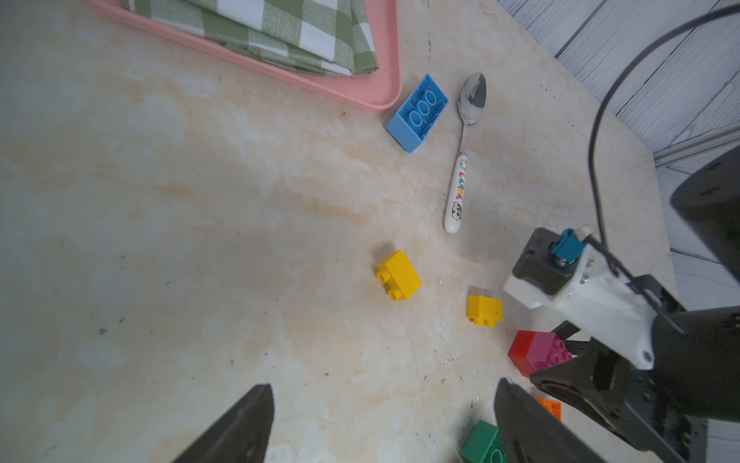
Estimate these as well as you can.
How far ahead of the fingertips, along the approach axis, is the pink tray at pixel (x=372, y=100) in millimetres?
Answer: 198 millimeters
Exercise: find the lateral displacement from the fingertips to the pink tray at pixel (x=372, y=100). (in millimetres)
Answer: 5 millimeters to the left
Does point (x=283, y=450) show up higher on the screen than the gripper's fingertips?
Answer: no
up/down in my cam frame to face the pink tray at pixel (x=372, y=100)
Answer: up
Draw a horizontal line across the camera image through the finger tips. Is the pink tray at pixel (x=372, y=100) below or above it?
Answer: above
